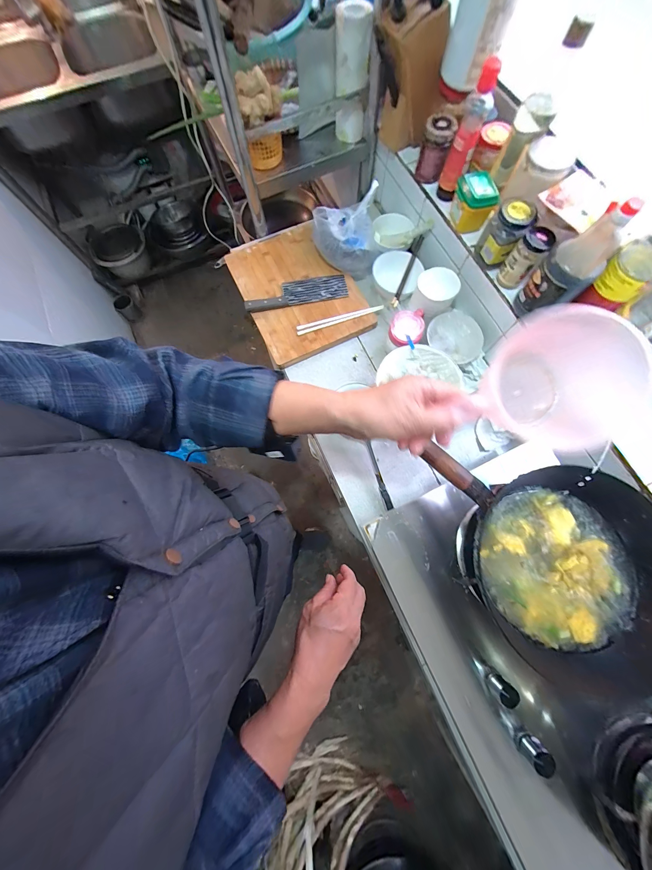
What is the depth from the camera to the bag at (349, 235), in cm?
72.0
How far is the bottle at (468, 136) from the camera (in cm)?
57.4
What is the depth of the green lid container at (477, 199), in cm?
61.1
